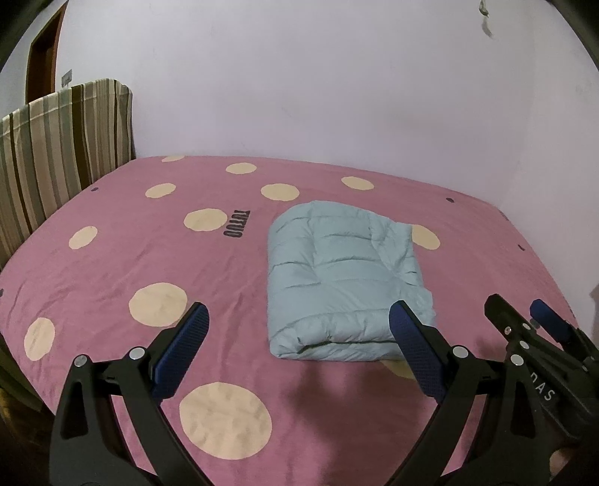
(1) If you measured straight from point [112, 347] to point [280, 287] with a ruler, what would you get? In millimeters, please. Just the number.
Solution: 282
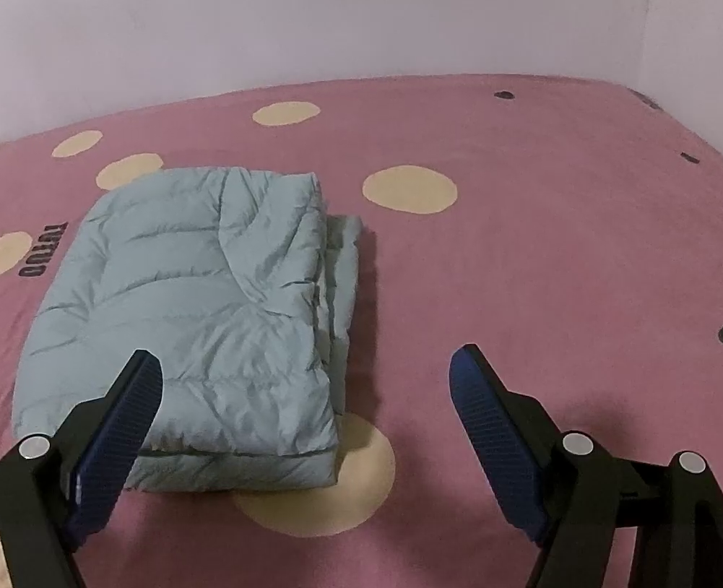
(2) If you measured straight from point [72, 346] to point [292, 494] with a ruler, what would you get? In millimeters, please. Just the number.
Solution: 168
